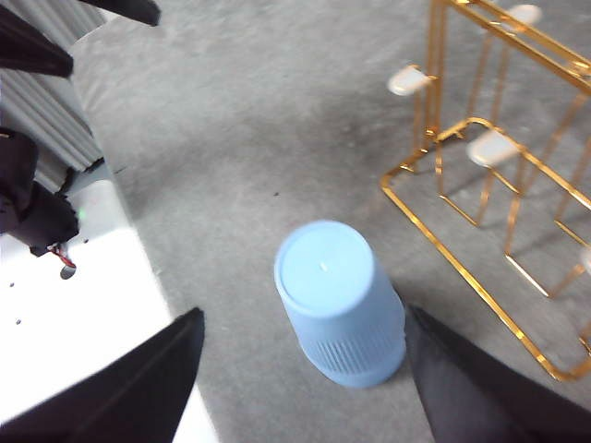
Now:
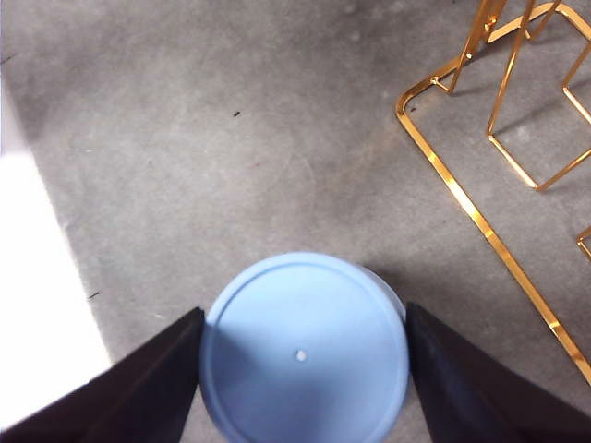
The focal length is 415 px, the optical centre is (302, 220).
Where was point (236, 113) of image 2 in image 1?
[276, 194]
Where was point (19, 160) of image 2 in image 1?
[125, 232]
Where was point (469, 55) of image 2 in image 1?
[425, 150]
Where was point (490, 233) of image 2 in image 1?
[450, 257]
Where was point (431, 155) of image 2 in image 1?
[407, 211]
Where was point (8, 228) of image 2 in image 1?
[116, 278]
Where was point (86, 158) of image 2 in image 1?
[173, 228]
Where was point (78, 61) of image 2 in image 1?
[169, 169]
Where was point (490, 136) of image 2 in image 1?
[442, 195]
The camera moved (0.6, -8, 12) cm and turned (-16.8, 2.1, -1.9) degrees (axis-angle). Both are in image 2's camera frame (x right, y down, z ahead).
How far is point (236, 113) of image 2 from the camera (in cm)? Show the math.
Same point in image 1: (276, 194)
Lens distortion: small
Corrected for the turn = (276, 194) rotated by (16.8, -2.1, 1.9) degrees = (261, 64)
Shift in y = 64 - 113 = -49 px
Pixels from centre = 64 - 220 = -156 px
Depth = (focal length · move down - pixels from centre · move ahead) / shift = (415 · (-8) - (-156) · 12) / (-49) = (-3320 - (-1872)) / (-49) = -1448 / (-49) = 29.6 cm
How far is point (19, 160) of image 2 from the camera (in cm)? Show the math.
Same point in image 1: (125, 232)
Lens distortion: small
Corrected for the turn = (125, 232) rotated by (16.8, -2.1, 1.9) degrees = (101, 100)
Shift in x = 101 - 19 = 82 px
Pixels from centre = 101 - 302 = -201 px
Depth = (focal length · move right - pixels from centre · move ahead) / shift = (415 · 0.6 - (-201) · 12) / 82 = (249 - (-2412)) / 82 = 2661 / 82 = 32.5 cm
